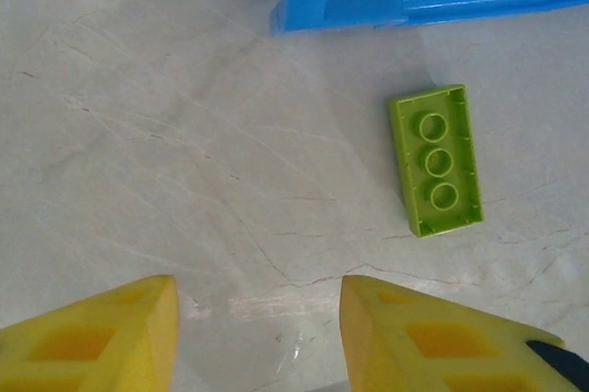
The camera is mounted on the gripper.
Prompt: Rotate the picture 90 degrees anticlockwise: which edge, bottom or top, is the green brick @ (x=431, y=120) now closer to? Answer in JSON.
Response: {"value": "top"}

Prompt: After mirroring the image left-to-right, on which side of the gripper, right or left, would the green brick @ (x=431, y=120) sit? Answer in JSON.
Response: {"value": "left"}

